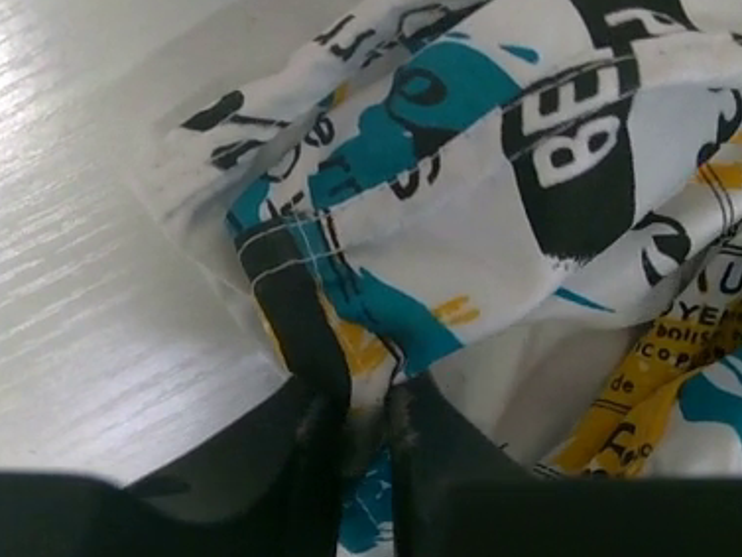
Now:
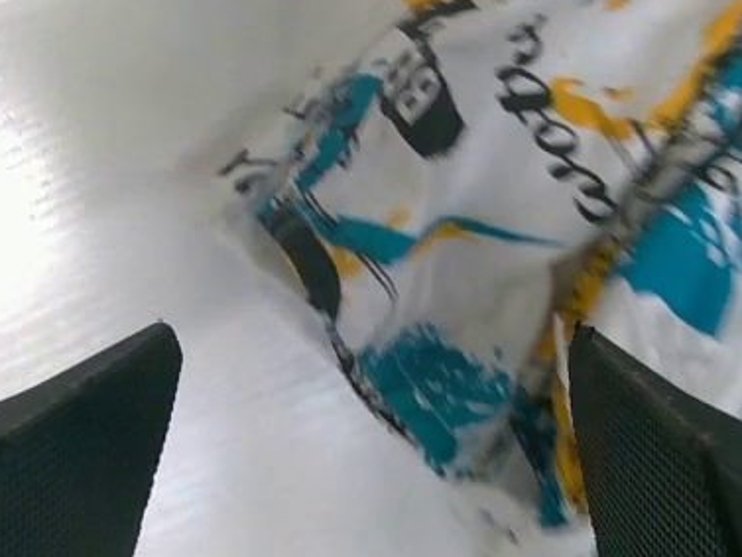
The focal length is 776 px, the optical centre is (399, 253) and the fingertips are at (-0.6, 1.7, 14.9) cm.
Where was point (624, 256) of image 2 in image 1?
[732, 381]
